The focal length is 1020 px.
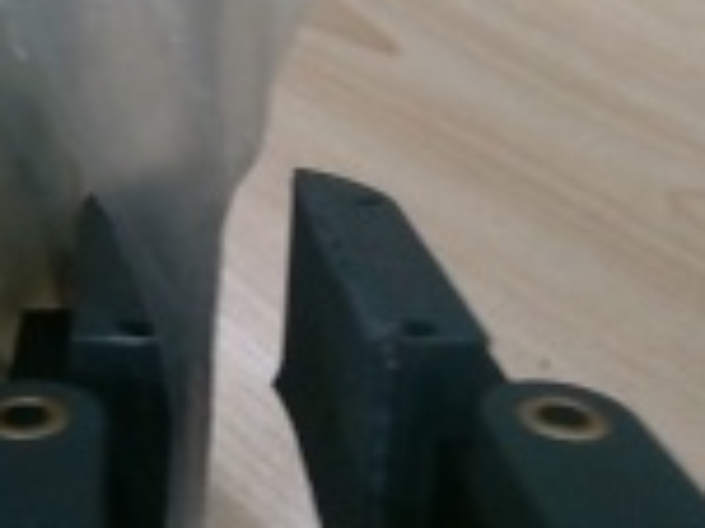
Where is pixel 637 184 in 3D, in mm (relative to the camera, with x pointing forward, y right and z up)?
(217, 55, 16)

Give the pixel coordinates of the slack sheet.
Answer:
[184, 100]

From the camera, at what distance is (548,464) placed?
70 millimetres

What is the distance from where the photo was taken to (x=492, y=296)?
205 millimetres

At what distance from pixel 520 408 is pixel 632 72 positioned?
0.167 m

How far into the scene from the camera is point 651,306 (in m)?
0.206

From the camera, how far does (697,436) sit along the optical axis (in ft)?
0.643

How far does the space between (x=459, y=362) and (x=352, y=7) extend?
0.545ft

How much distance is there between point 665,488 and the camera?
0.068 meters

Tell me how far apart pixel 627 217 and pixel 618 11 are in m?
0.051

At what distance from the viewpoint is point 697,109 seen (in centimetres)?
22.5

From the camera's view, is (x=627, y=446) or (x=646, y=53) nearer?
(x=627, y=446)

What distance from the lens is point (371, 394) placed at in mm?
80

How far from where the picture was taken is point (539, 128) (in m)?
0.221

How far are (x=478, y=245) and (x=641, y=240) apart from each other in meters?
0.031

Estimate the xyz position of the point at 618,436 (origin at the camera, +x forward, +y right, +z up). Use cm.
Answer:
(7.4, 1.7, -1.1)
